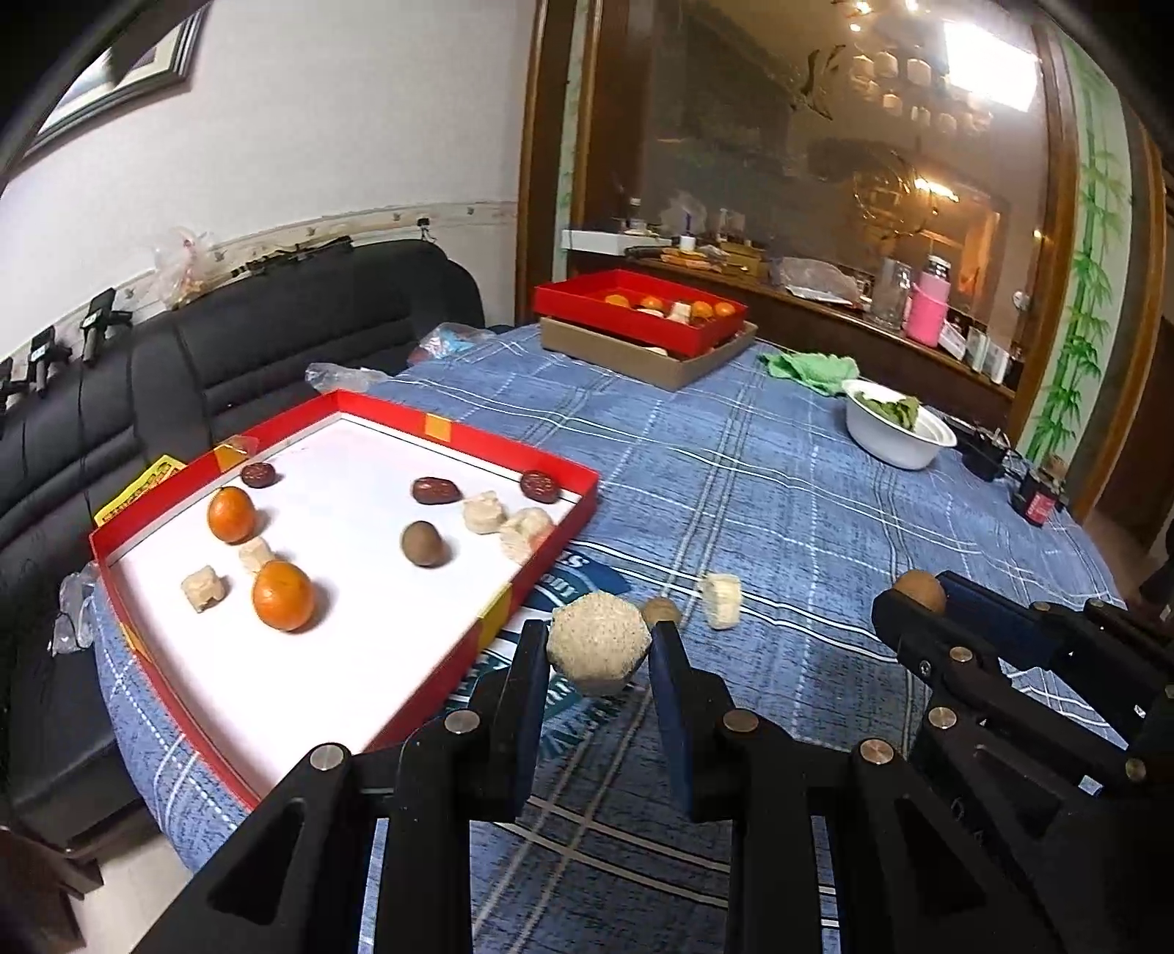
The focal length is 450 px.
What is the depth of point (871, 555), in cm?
28.8
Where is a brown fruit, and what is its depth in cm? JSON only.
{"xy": [423, 544], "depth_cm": 22.6}
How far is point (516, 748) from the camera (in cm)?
7.1
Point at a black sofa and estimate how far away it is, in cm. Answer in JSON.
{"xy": [220, 352], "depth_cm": 76.0}
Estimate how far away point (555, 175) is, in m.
1.193
